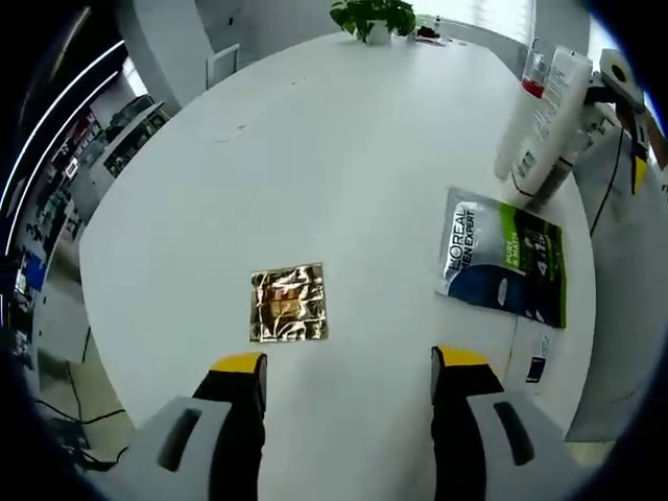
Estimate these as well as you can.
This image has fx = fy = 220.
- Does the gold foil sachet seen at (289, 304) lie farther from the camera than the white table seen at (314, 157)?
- nope
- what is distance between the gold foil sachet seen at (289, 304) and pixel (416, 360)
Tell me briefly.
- The gold foil sachet seen at (289, 304) and pixel (416, 360) are 0.108 m apart.
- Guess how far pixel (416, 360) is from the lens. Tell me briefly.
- Measured from the camera, pixel (416, 360) is 0.138 m away.
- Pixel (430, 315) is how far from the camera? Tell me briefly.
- The depth of pixel (430, 315) is 0.151 m.
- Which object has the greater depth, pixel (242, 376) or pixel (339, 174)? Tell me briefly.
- Between pixel (242, 376) and pixel (339, 174), the greater distance from the camera belongs to pixel (339, 174).
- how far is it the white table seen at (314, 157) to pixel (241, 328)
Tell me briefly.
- The distance of the white table seen at (314, 157) from pixel (241, 328) is about 0.205 m.
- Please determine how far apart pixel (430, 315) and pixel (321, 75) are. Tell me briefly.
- The actual distance between pixel (430, 315) and pixel (321, 75) is close to 0.555 m.
